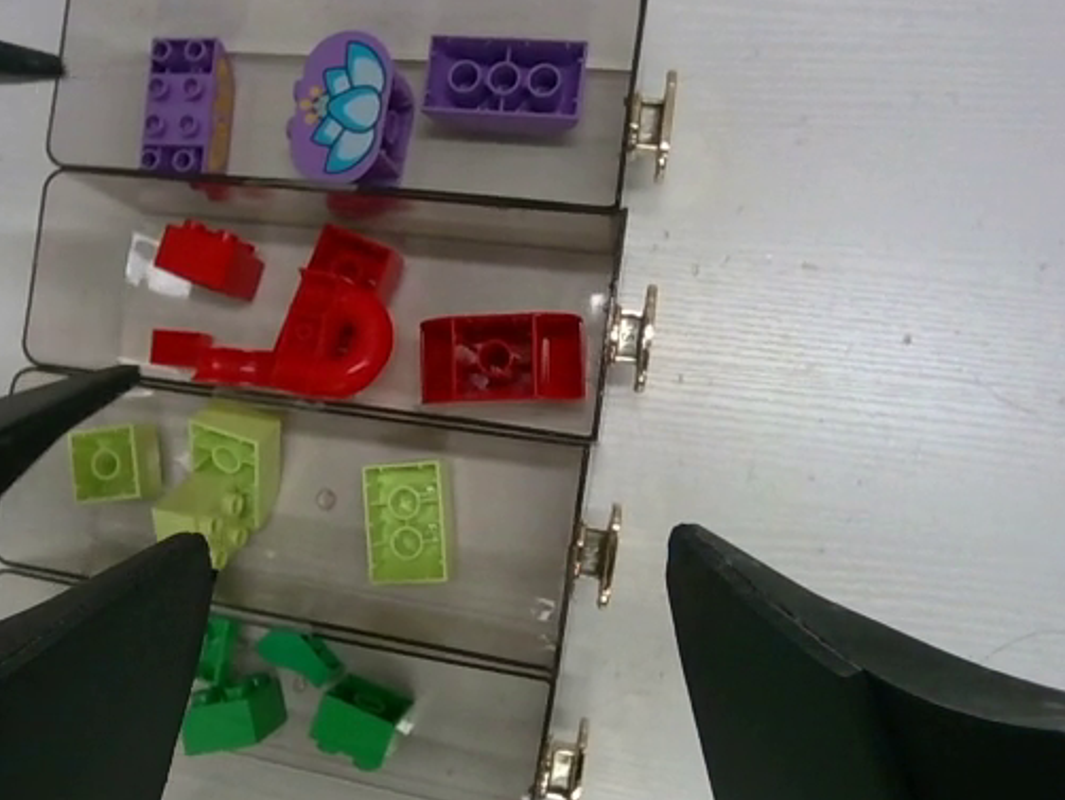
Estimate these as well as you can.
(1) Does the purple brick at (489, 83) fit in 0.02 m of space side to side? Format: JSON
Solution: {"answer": false}
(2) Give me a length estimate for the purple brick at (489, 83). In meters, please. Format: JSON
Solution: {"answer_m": 0.063}
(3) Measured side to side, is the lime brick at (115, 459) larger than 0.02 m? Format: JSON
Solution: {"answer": true}
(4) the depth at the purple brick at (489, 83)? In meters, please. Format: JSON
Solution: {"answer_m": 0.330}
